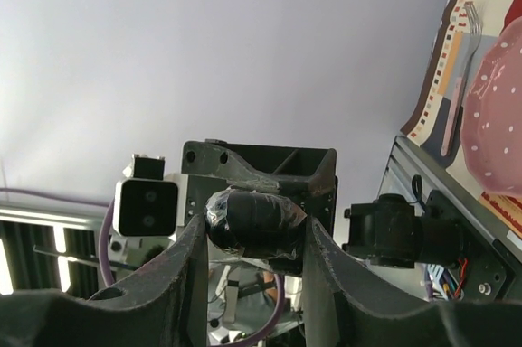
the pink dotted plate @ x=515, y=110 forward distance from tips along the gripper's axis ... 9 inches
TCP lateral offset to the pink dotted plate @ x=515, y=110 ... 11 inches to the right
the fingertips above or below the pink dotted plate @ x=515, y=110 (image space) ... below
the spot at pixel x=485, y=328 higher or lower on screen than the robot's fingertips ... lower
